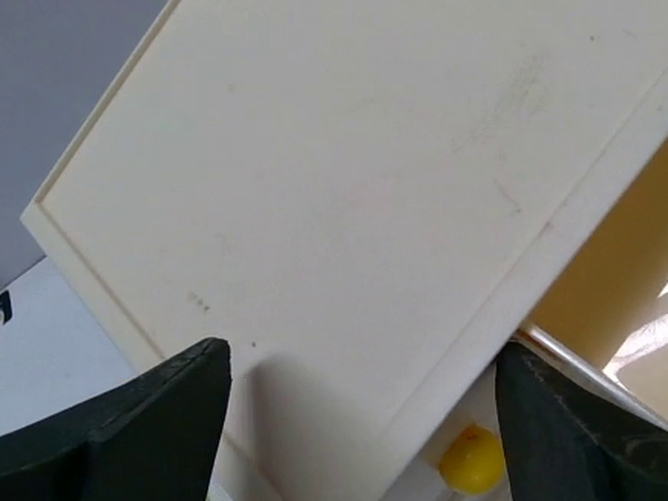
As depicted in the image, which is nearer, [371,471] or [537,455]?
[537,455]

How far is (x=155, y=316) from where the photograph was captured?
0.610ft

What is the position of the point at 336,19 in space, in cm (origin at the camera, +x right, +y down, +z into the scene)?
(0.1, -6.8, 18.2)

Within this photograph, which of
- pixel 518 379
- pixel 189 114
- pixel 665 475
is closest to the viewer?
pixel 665 475

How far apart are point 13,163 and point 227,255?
0.405 metres

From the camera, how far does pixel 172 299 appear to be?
184 millimetres

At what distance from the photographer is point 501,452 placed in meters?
0.163

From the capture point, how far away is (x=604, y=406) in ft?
0.310

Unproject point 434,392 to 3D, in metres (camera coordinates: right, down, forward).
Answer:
(0.023, 0.032, 0.132)

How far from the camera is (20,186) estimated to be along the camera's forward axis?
1.738ft

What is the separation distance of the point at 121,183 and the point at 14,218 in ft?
1.336

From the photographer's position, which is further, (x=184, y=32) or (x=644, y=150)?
(x=184, y=32)

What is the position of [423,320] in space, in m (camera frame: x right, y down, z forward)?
(0.021, 0.016, 0.139)

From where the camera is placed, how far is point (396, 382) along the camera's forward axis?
5.43 inches

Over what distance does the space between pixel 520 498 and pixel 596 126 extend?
8.1cm

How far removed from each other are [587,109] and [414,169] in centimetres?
4.3

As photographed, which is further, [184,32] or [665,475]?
[184,32]

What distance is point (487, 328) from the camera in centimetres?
13.0

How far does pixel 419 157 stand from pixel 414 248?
0.080 feet

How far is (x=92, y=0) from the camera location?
0.412 m

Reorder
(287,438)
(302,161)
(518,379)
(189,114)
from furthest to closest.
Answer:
(189,114)
(302,161)
(287,438)
(518,379)

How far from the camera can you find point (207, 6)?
0.216 meters

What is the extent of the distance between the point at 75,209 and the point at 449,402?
157mm
